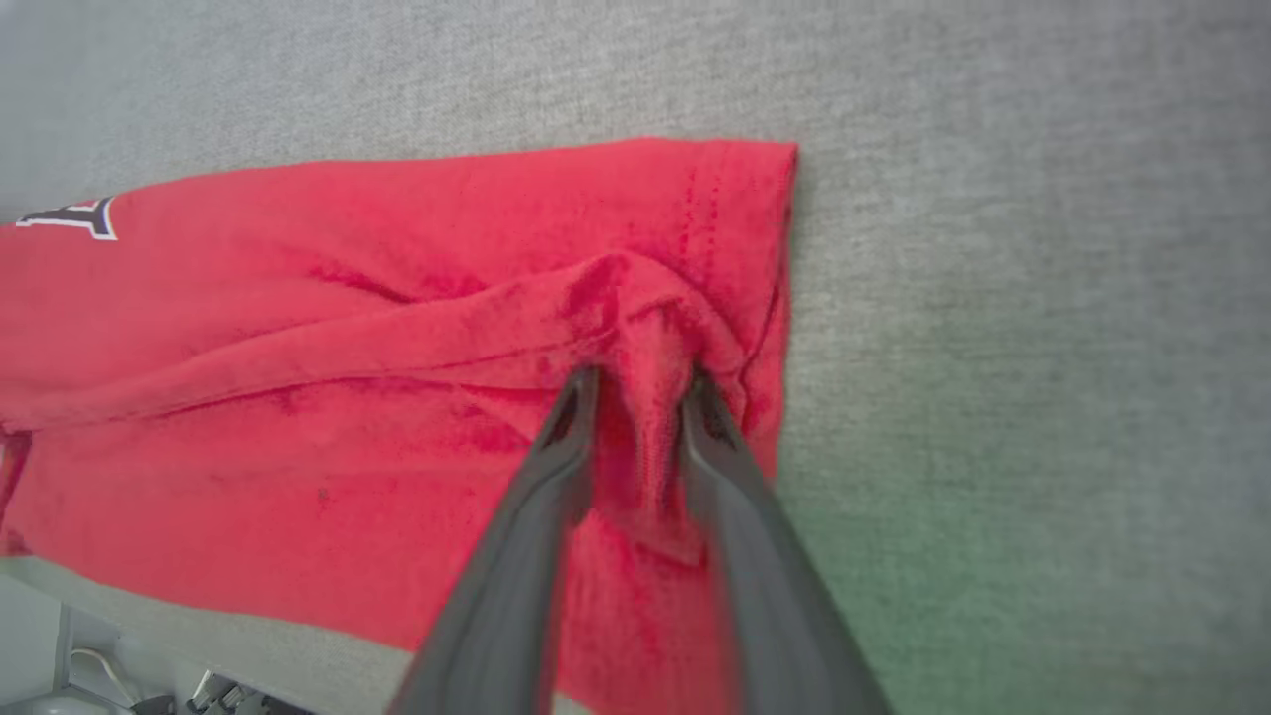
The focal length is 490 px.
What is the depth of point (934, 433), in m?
0.088
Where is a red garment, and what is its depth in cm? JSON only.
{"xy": [298, 341], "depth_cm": 12.5}
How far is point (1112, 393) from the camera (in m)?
0.079
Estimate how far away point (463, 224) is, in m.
0.116
